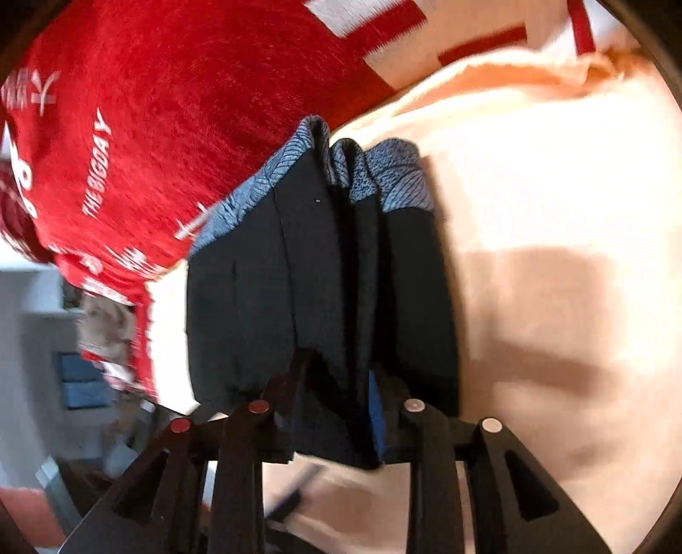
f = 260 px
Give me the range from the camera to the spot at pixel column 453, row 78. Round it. I'd say 5 in.
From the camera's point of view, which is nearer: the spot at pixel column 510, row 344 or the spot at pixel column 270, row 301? The spot at pixel column 510, row 344 is closer.
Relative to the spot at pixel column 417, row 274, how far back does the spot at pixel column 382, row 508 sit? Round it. Close to 1 in.
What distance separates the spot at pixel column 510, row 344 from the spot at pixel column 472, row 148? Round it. My estimate is 5 in.
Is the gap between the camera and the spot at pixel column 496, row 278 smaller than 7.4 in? Yes.
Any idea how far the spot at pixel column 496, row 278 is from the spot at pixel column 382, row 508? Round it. Straight line: 7 in.
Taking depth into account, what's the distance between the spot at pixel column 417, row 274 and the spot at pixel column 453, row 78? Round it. Somewhere around 6 in.
